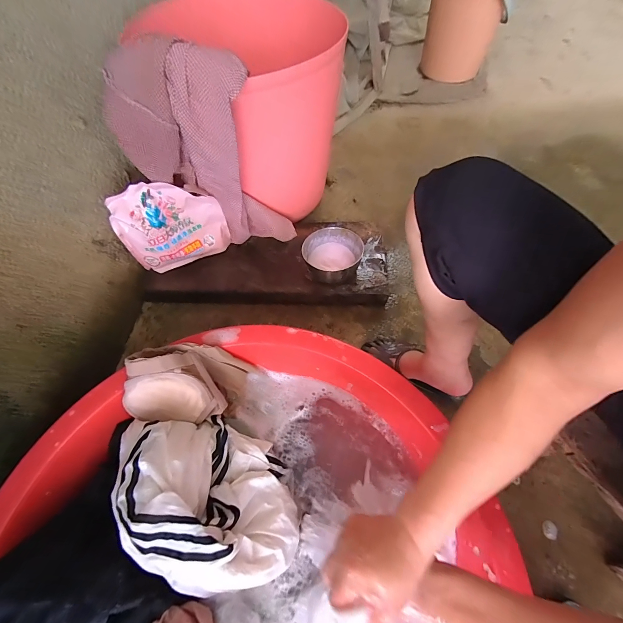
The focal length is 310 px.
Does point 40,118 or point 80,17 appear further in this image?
point 80,17

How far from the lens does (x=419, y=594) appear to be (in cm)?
30.5

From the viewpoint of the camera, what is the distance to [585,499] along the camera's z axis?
0.54 meters

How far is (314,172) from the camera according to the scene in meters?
0.80

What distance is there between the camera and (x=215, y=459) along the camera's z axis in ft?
1.52

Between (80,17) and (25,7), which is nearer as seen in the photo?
(25,7)

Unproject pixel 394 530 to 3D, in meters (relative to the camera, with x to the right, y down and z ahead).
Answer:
(0.084, 0.220, 0.312)

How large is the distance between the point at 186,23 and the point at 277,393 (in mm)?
882

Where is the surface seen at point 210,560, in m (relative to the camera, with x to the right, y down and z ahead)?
(-0.119, 0.291, 0.362)

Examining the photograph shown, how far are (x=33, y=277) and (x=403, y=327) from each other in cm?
69.6

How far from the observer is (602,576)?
48.1cm

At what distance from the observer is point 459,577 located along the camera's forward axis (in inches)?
11.91

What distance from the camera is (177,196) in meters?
0.64

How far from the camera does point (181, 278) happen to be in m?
0.73

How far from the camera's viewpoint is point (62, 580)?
365 mm

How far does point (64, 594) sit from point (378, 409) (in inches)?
18.36

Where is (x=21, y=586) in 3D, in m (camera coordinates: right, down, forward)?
(-0.325, 0.309, 0.347)

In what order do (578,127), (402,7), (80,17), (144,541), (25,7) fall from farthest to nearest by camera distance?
(402,7), (578,127), (80,17), (25,7), (144,541)

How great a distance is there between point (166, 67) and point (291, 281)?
434 mm

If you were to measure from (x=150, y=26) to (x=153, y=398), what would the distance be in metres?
0.82

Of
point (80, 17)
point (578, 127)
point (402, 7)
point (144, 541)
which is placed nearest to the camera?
point (144, 541)

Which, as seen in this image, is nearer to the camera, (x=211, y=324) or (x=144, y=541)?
(x=144, y=541)

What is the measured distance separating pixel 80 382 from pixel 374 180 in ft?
3.16
